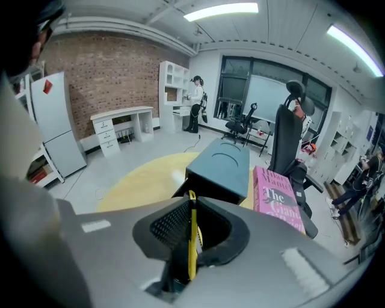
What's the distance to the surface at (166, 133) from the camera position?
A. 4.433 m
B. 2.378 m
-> B. 2.378 m
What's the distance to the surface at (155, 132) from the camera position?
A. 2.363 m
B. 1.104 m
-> A. 2.363 m
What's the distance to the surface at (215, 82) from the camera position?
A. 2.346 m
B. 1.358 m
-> A. 2.346 m
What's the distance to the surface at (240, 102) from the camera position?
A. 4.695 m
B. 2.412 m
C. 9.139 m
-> B. 2.412 m
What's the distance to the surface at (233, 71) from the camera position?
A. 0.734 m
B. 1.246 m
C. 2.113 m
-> C. 2.113 m
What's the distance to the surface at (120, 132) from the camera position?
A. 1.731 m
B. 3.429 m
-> A. 1.731 m
